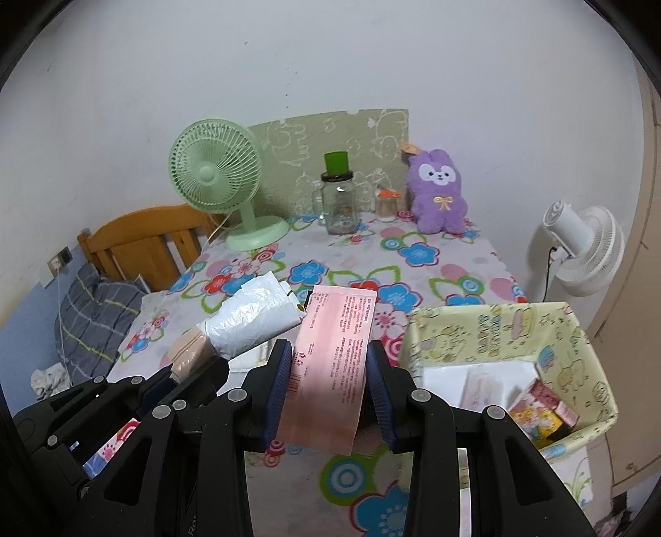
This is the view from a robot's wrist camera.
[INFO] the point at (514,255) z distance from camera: 0.68m
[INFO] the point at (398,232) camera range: 0.56m
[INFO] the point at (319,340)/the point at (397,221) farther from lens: the point at (397,221)
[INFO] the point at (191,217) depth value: 0.71m
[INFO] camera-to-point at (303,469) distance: 0.20m
